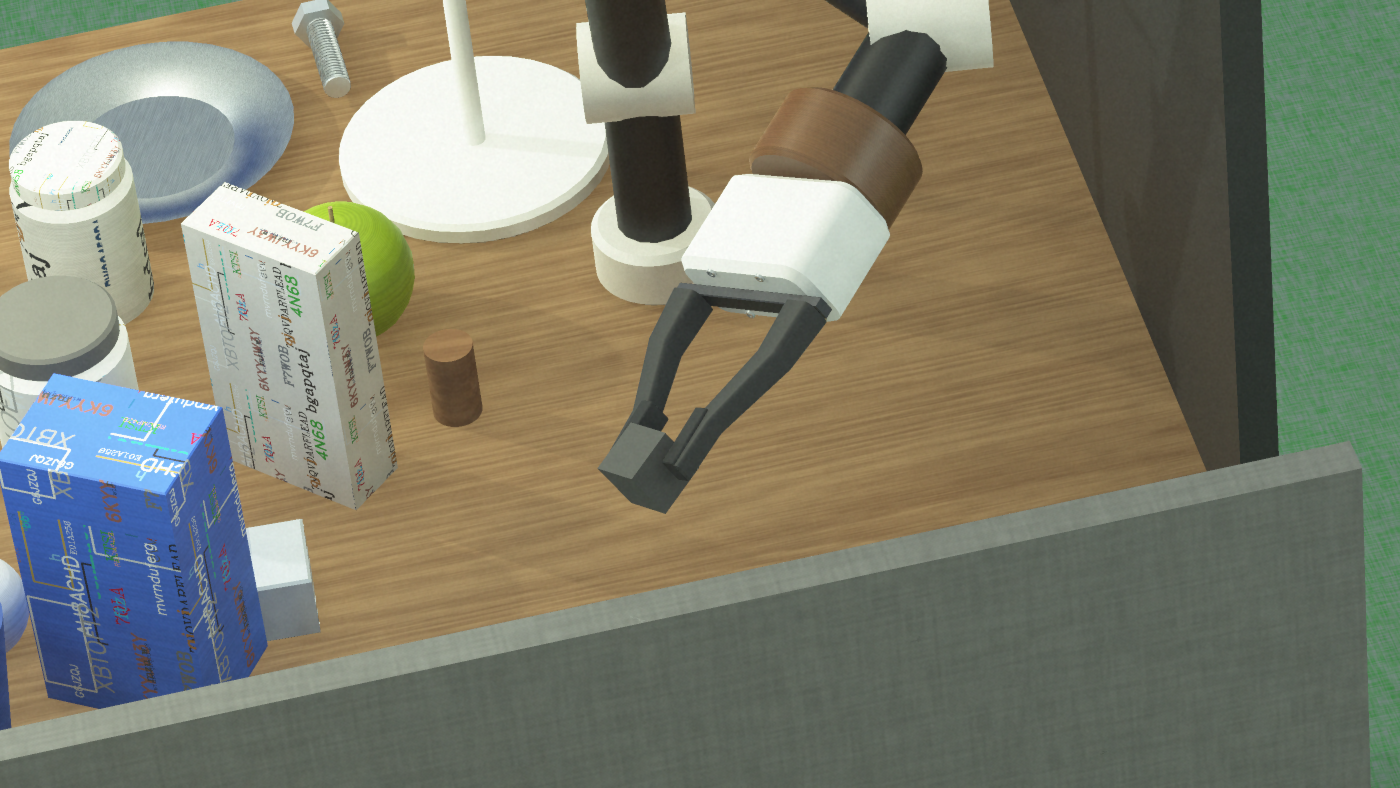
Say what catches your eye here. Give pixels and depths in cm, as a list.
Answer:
- plate (174,118): 350.2 cm
- bolt (323,43): 351.6 cm

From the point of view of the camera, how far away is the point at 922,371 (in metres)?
3.291

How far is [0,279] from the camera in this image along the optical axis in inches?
134.51

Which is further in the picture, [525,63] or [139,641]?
[525,63]

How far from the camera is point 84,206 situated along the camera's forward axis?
331.2 cm

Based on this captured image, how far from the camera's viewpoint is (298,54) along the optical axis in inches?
139.42

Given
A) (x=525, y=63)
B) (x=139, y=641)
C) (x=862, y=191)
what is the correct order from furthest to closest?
(x=525, y=63) → (x=139, y=641) → (x=862, y=191)

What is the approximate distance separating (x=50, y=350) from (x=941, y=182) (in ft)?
1.702

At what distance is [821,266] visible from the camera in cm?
289.0

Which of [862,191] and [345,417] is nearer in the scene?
[862,191]

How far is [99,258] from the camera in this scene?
333.4 centimetres

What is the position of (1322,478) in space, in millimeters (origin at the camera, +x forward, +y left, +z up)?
(2921, -291, -40)

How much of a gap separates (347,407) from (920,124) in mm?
414

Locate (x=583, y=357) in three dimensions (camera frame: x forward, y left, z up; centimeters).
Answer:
(332.4, 6.2, 1.9)

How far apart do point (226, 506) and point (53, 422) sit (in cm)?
9.6

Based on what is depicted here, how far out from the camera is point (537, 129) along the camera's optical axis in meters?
3.449

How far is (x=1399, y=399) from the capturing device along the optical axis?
4.388m

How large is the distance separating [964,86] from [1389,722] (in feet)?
2.781
